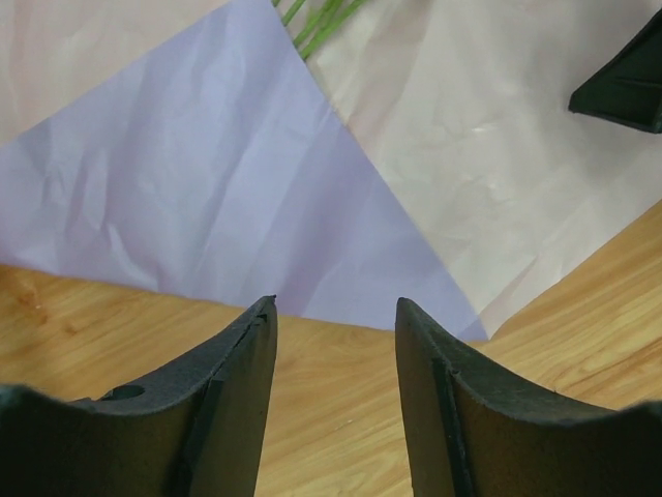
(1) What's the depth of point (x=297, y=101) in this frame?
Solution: 31.2 cm
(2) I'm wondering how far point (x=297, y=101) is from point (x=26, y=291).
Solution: 22.5 cm
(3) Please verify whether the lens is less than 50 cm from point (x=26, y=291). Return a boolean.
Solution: True
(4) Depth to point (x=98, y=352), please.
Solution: 30.1 cm
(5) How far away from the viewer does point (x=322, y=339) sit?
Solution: 30.6 cm
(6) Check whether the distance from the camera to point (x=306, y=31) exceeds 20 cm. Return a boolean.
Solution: True
